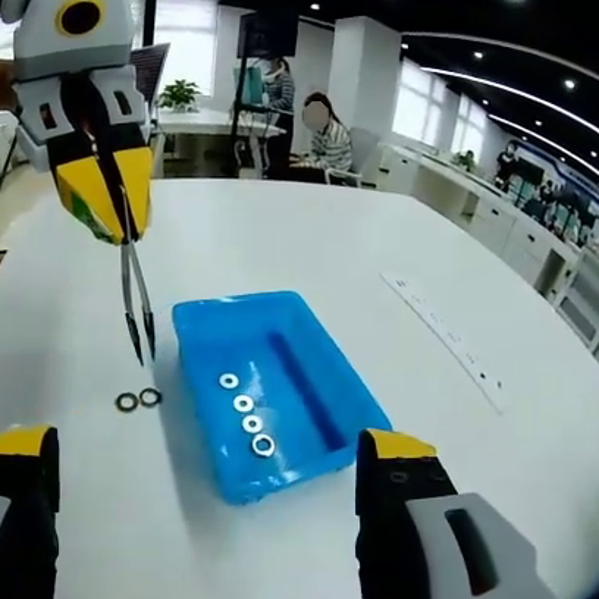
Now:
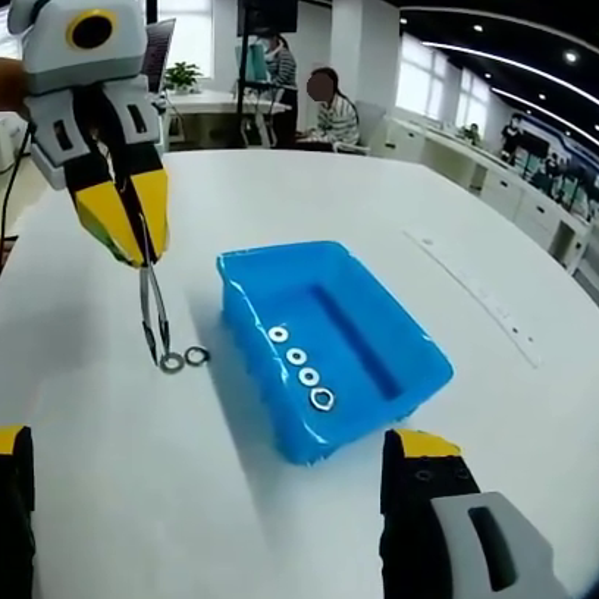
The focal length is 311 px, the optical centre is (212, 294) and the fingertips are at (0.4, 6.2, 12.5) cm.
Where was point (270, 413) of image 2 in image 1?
[210, 457]
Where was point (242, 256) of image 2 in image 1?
[197, 306]
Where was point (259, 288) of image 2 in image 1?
[213, 336]
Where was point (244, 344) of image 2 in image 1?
[194, 389]
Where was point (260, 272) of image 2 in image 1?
[215, 321]
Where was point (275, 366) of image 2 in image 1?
[220, 412]
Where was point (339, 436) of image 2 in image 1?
[275, 482]
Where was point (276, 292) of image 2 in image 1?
[230, 340]
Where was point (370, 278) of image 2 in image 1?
[322, 331]
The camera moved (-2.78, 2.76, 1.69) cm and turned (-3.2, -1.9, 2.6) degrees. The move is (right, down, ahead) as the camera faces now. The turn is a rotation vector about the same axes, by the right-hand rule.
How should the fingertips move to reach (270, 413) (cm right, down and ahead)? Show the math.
Match in image 1: (210, 457)
Lens distortion: too large to triangulate
Estimated depth: about 19.3 cm
Right of the camera: about 3.9 cm
Down from the camera: about 7.9 cm
Offset = (right, down, depth) - fingertips = (3.9, 7.9, 19.3) - (0.4, 6.2, 12.5) = (3.5, 1.7, 6.8) cm
If I closed now, would that point be between the fingertips? no
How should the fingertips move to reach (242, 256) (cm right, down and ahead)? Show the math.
Match in image 1: (197, 306)
Lens distortion: small
With the camera's turn undone = (197, 306) rotated by (3.2, 1.9, -2.6) degrees = (207, 289)
Parallax in x = 207 - 242 = -35 px
Pixels from centre = 207 - 212 = -5 px
Depth = (focal length * move right - pixels from centre * move ahead) / parallax = (311 * (-2.78) - (-5) * 1.69) / (-35) = (-864.58 - (-8.45)) / (-35) = -856.13 / (-35) = 24.5 cm
Right of the camera = (x - centre x) * depth / focal length = (242 - 212) * 24.5 / 311 = 2.4 cm
Down from the camera = (y - centre y) * depth / focal length = (256 - 294) * 24.5 / 311 = -3.0 cm
Offset = (right, down, depth) - fingertips = (2.4, -3.0, 24.5) - (0.4, 6.2, 12.5) = (2.0, -9.2, 12.0) cm
If I closed now, would that point be between the fingertips? no
